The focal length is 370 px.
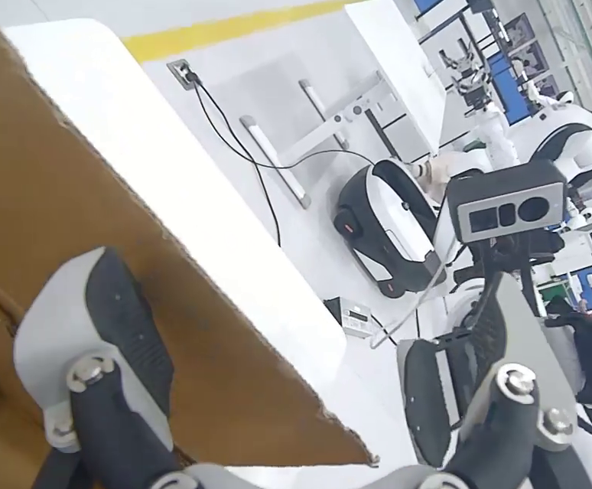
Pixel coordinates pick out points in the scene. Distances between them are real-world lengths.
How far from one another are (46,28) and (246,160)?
3.857 ft

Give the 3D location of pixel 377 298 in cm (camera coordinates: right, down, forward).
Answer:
(43.5, 28.9, 192.1)

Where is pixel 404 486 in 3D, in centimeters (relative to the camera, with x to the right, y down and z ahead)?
(1.7, 3.9, 5.5)

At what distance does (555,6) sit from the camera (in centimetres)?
516.7

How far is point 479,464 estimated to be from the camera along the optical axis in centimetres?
6.2

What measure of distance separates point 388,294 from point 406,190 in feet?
1.869

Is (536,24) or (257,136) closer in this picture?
(257,136)

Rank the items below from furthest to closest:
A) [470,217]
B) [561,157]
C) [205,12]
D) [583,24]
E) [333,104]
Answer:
1. [583,24]
2. [333,104]
3. [205,12]
4. [561,157]
5. [470,217]

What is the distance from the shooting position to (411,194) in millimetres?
1986

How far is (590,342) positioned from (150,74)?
155.4 cm

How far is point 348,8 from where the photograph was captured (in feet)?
4.003

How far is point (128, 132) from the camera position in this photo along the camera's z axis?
1.483 feet

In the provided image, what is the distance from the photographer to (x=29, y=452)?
0.267 meters

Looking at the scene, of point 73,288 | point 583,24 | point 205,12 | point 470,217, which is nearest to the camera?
point 73,288

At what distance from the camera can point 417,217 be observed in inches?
76.68

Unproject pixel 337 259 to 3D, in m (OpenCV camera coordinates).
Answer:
(0.208, 0.072, 1.796)

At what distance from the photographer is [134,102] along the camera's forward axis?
1.551 feet

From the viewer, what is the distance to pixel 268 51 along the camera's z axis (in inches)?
82.45

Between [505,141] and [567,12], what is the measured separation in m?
5.977

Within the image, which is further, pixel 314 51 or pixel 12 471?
pixel 314 51

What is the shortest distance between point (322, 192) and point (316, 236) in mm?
306

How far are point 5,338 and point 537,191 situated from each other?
0.995ft

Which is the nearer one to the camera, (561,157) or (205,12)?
(561,157)
